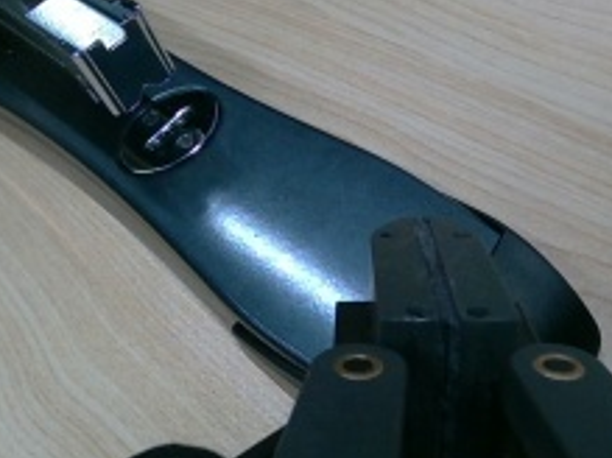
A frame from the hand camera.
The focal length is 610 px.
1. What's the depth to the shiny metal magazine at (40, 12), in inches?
Maybe 5.9 in.
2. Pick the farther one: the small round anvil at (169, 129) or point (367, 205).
The small round anvil at (169, 129) is more distant.
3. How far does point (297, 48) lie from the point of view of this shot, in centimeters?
The depth is 18.4 cm.
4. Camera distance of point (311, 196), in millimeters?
Approximately 134 mm.
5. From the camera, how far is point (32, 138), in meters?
Close to 0.189 m.
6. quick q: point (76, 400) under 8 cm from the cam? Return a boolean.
false
